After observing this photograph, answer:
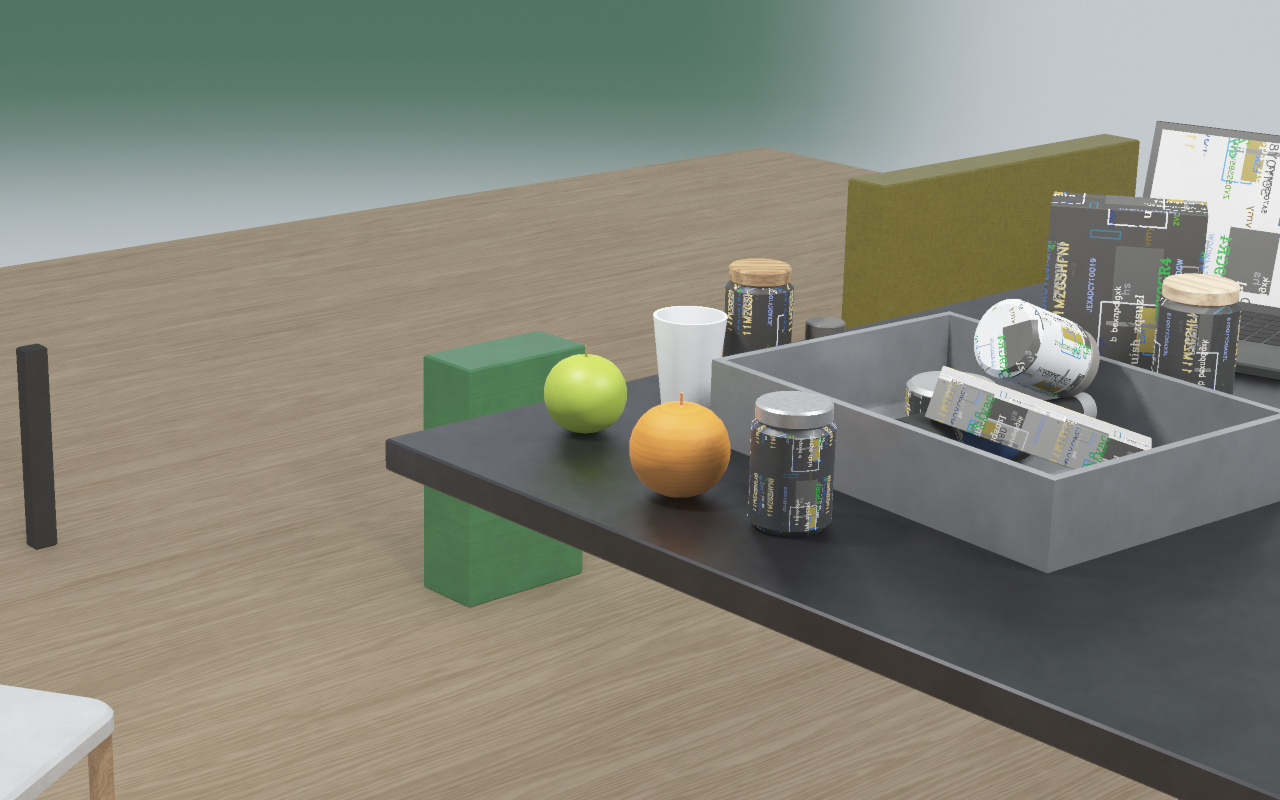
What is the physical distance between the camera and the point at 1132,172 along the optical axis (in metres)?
5.31

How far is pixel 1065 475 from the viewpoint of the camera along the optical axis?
5.832 ft

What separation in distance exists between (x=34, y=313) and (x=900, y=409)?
424.8 cm

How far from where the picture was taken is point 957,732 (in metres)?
3.72

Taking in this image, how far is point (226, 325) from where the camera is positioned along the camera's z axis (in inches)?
234.25

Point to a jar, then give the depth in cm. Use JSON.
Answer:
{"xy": [1036, 349], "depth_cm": 198.2}

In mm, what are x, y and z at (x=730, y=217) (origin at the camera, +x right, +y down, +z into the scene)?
(284, -572, 7314)

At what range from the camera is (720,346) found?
7.007 ft

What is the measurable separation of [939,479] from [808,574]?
0.521 ft

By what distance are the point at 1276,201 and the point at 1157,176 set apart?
13.6cm

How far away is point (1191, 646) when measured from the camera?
165.5 cm

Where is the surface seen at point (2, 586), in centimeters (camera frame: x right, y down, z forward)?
(-115.2, 33.7, 421.5)

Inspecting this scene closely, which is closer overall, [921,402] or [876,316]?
[921,402]

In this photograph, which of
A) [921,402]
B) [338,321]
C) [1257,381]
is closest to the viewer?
[921,402]

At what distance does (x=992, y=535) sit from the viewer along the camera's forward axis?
5.991 feet

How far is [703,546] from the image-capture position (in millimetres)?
1825

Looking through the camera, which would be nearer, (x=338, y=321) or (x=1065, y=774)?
(x=1065, y=774)

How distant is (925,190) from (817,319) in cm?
268.5
